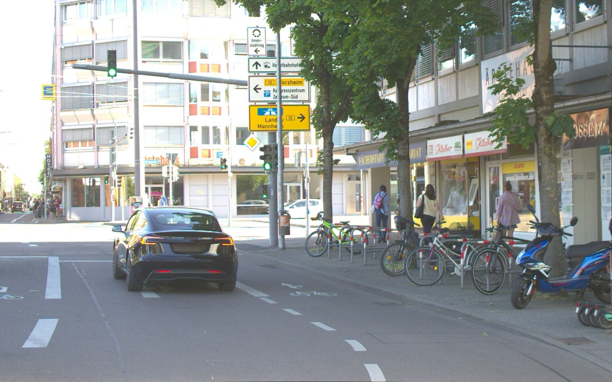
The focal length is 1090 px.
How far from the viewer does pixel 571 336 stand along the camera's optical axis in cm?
1215

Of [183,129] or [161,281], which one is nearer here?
[161,281]

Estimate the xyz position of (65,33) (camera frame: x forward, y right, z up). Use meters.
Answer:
(79.11, -17.27, 11.07)

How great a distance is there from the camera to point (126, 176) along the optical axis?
73.0 meters

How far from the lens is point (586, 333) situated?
1241 centimetres

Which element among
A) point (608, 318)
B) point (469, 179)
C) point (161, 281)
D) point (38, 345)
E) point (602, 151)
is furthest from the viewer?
point (469, 179)

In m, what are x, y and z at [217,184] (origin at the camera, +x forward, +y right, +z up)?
(77.89, -6.15, 0.22)

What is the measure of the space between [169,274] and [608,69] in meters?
11.1

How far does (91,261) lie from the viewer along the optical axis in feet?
86.7

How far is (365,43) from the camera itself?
22184 millimetres

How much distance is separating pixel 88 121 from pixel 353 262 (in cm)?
5648

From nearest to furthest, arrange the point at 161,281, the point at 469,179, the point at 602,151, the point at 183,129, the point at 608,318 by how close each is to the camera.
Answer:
the point at 608,318 < the point at 161,281 < the point at 602,151 < the point at 469,179 < the point at 183,129

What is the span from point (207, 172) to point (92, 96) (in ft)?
32.3

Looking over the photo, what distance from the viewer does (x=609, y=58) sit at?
2321cm

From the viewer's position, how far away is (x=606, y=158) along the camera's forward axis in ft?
81.6

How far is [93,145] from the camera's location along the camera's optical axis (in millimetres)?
78417

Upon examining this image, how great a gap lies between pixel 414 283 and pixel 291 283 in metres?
2.50

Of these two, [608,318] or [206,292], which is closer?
[608,318]

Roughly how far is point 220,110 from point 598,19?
179 feet

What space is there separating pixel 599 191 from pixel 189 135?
54.6 meters

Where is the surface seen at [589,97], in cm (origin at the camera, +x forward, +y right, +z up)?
(2025, 529, 165)

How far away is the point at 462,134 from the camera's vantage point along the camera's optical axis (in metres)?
27.7
